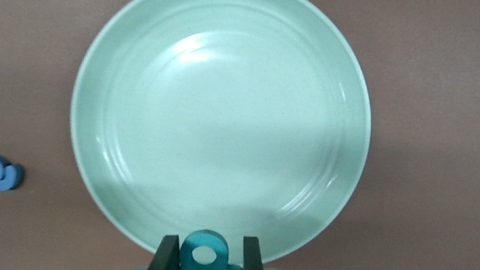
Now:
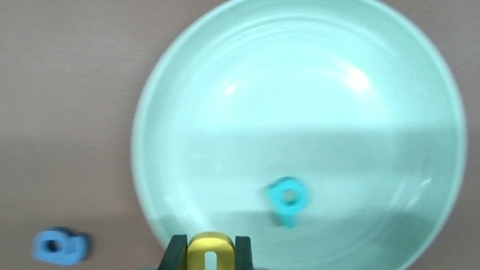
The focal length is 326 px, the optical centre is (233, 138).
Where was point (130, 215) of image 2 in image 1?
[64, 156]
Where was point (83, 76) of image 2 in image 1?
[40, 19]
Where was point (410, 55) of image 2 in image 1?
[340, 64]
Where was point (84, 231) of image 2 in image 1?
[18, 162]
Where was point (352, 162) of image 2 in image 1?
[272, 149]
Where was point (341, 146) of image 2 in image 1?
[266, 133]
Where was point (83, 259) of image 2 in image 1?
[14, 188]
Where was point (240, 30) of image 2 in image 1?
[191, 7]
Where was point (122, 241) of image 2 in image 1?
[54, 179]
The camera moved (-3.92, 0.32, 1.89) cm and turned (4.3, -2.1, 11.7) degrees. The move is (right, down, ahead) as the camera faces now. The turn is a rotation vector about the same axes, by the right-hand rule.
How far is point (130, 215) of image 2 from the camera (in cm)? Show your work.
Same point in image 1: (64, 156)
Lens distortion: small
With the camera's turn undone = (64, 156) rotated by (-4.3, 2.1, -11.7) degrees = (87, 213)
Shift in x = 87 − 130 = -43 px
Pixels from centre = 87 − 233 = -146 px
Depth = (focal length × move right − pixels from centre × move ahead) ÷ shift = (326 × (-3.92) − (-146) × 1.89) ÷ (-43) = (-1277.92 − (-275.94)) ÷ (-43) = -1001.98 ÷ (-43) = 23.3 cm
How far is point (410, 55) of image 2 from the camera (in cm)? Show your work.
Same point in image 1: (340, 64)
Lens distortion: small
With the camera's turn undone = (340, 64) rotated by (-4.3, 2.1, -11.7) degrees = (337, 67)
Shift in x = 337 − 410 = -73 px
Pixels from centre = 337 − 233 = 104 px
Depth = (focal length × move right − pixels from centre × move ahead) ÷ shift = (326 × (-3.92) − 104 × 1.89) ÷ (-73) = (-1277.92 − 196.56) ÷ (-73) = -1474.48 ÷ (-73) = 20.2 cm
